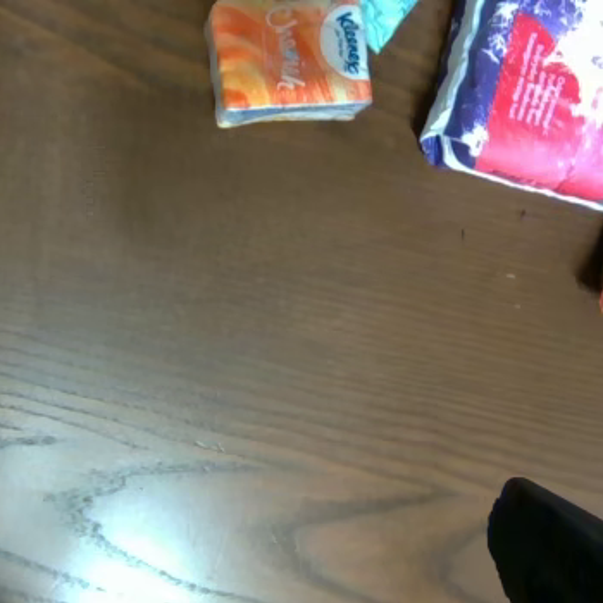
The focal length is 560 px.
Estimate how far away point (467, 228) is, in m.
0.308
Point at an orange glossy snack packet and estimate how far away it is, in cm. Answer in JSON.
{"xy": [288, 43], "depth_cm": 25.7}
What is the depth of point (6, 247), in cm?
27.6
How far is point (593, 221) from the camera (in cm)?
31.8
